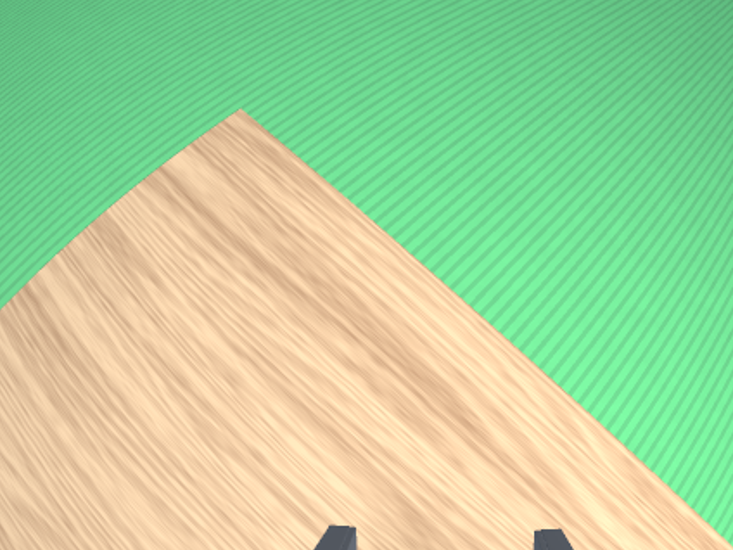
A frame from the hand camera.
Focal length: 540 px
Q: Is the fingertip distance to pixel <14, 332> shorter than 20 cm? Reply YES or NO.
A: NO
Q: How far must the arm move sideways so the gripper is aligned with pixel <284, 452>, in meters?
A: 0.107 m left
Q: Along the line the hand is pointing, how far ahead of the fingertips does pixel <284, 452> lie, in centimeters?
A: 17.7 cm
